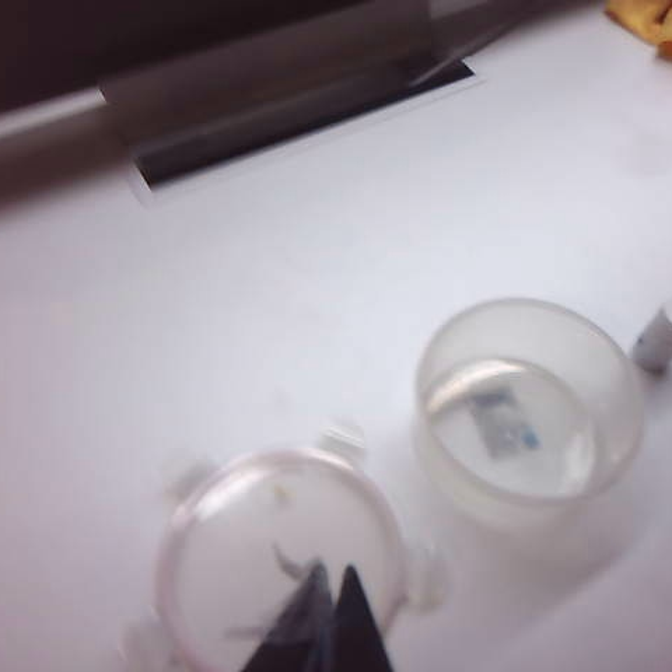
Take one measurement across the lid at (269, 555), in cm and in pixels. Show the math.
Actual size ≈ 15.8 cm
Edges: (157, 586), (395, 521)
Size in pixels = √((395 − 157)² + (586 − 521)²) = 247 px
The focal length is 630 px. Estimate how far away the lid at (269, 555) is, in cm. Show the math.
Depth = focal length × actual size / size in pixels = 630 × 15.8 / 247 = 40.3 cm
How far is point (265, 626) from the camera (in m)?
0.404
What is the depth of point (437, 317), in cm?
54.3
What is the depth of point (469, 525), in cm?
45.0
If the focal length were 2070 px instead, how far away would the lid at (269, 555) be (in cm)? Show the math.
Depth = focal length × actual size / size in pixels = 2070 × 15.8 / 247 = 132.4 cm
